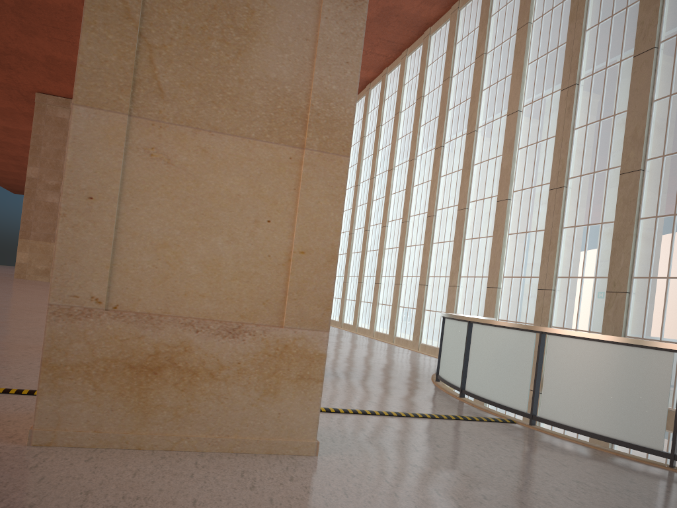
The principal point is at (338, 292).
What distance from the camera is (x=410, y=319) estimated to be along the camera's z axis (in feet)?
101

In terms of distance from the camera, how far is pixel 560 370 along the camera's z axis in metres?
9.89

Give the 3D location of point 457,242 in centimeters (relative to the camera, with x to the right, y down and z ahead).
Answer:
(539, -227, 2657)

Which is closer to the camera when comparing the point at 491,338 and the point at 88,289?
the point at 88,289

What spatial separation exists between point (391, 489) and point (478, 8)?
88.9ft

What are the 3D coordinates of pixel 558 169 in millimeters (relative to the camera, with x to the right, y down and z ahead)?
(7570, -4247, 20148)

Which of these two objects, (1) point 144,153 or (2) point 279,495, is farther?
(1) point 144,153

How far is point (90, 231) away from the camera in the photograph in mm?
6092

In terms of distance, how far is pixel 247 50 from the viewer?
21.4 ft

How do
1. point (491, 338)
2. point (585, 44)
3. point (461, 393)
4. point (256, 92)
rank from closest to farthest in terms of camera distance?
point (256, 92)
point (491, 338)
point (461, 393)
point (585, 44)

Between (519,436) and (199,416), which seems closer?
(199,416)

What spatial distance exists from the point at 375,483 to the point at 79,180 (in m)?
4.39

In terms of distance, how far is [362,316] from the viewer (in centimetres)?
3809

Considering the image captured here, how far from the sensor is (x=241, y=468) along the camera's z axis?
604 centimetres

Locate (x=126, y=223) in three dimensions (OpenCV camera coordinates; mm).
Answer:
(-2253, -735, 6220)

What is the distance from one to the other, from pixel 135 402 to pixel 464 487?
143 inches

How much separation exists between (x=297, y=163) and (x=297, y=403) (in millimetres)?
2771

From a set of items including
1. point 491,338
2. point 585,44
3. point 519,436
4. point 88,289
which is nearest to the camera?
point 88,289

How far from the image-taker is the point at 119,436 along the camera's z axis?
20.4ft

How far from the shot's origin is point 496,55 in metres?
25.4

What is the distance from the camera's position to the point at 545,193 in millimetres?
20916

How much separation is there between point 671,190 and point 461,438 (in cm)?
1106

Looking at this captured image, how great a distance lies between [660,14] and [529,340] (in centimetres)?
1208
